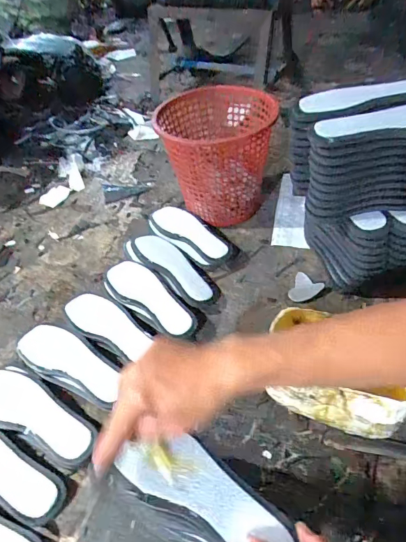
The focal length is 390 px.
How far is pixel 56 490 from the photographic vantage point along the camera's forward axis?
0.524 metres

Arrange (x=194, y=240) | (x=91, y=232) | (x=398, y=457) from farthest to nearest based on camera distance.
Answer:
1. (x=91, y=232)
2. (x=194, y=240)
3. (x=398, y=457)

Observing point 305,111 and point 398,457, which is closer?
point 398,457

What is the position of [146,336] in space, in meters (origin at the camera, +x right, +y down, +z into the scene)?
(-0.100, 0.115, 0.680)

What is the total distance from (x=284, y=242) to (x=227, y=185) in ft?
0.596

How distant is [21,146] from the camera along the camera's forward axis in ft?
4.111

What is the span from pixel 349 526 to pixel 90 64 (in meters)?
1.754

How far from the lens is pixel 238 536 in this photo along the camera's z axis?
368mm

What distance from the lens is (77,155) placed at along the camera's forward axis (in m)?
1.239

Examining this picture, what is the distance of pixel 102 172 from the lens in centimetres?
117.2

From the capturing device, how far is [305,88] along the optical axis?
5.040 feet

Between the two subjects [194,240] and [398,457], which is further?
[194,240]

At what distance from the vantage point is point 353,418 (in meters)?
0.524

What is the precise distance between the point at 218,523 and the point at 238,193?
0.656m

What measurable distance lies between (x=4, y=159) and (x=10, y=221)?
0.283m

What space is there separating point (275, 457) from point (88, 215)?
29.37 inches

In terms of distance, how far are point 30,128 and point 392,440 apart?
1321mm

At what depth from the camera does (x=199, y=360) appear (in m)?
0.341

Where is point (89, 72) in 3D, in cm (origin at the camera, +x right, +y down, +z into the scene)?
(-45.4, -79.5, 157.5)

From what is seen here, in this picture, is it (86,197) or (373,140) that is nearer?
(373,140)

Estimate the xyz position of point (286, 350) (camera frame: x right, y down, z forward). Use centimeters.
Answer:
(7.4, 7.0, 34.1)

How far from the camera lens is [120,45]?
2.085m

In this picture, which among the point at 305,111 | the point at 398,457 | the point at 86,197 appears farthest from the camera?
the point at 86,197
